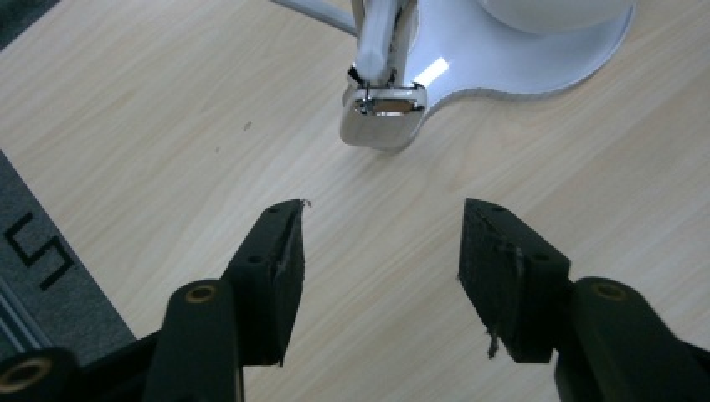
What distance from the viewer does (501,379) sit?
28.4cm

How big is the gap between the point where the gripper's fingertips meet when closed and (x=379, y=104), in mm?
84

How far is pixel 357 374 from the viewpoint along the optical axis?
29.2 cm

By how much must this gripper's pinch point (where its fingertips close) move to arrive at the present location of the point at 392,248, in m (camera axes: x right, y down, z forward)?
(0.021, 0.031, 0.182)

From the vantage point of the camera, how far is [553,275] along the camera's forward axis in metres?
0.071

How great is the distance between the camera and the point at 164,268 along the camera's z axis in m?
0.308

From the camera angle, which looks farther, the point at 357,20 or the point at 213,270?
the point at 213,270

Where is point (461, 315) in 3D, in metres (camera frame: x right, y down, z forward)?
(0.085, 0.091, 0.289)

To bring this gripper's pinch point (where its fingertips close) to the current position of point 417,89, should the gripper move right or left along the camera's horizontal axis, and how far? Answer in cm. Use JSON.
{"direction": "right", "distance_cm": 2.1}

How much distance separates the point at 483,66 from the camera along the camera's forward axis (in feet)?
0.938

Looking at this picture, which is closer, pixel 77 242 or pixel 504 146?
pixel 504 146

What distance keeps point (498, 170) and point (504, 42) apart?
0.330ft

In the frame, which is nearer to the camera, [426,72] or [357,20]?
[357,20]

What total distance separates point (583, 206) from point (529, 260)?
0.262 metres

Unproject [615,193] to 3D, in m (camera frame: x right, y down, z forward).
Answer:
(0.207, -0.006, 0.286)

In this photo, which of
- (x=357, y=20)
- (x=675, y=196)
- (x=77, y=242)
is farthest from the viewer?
(x=77, y=242)

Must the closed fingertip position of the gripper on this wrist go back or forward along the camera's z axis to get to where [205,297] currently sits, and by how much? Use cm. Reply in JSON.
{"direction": "back", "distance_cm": 4.7}

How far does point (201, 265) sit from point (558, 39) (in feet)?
1.121

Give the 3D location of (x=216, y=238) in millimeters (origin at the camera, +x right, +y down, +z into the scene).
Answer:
(-117, 32, 306)

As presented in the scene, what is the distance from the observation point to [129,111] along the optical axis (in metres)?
0.319

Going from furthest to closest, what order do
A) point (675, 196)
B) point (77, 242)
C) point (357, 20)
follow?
point (77, 242), point (675, 196), point (357, 20)

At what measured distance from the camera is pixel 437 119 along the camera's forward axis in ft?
0.983

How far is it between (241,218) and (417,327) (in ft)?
0.558

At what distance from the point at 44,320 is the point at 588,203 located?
123.1cm

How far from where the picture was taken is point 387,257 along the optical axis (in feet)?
0.971

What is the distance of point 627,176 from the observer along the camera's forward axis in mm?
287

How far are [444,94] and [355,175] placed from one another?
9.5 cm
